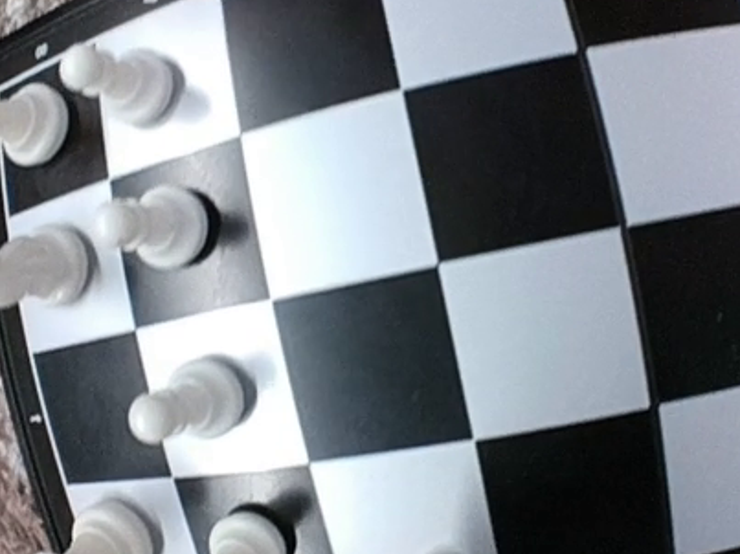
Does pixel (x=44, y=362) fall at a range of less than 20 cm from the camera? Yep.
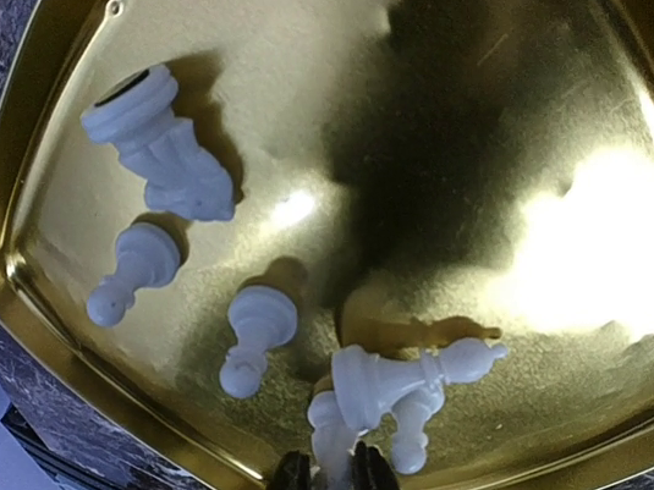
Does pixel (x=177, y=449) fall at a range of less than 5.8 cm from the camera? Nope.
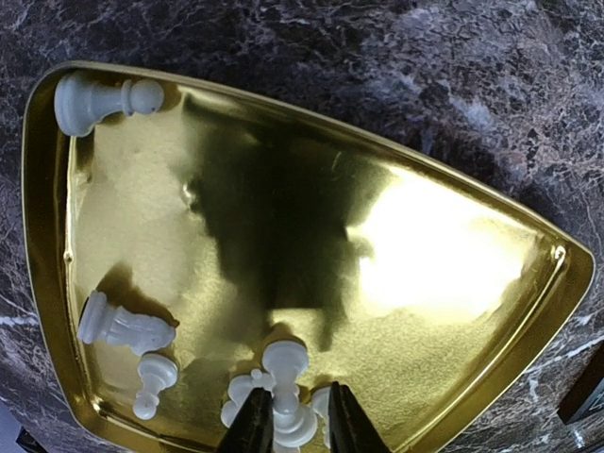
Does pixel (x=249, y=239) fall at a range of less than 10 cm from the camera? Yep.
